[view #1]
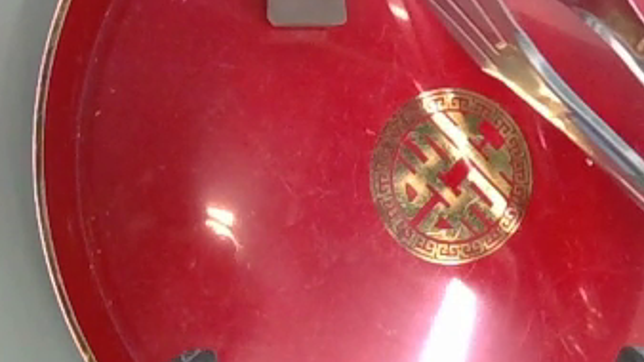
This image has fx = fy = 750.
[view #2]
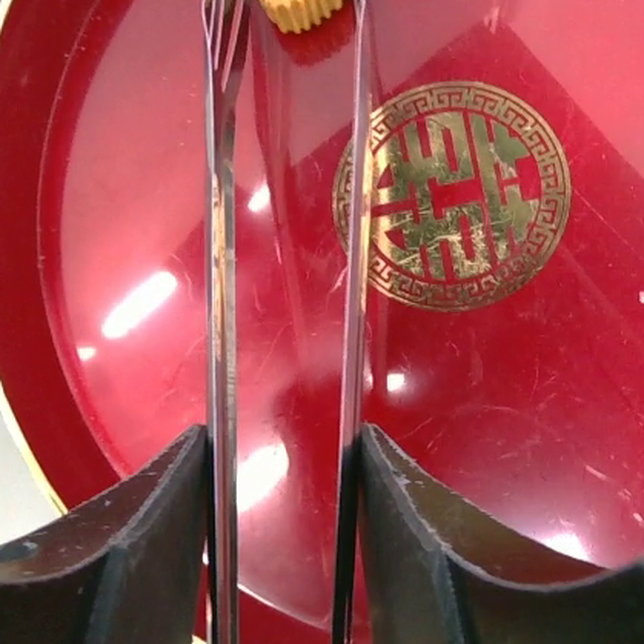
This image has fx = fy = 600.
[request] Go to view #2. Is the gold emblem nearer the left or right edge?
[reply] Right.
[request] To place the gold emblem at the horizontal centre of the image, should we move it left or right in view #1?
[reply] Left.
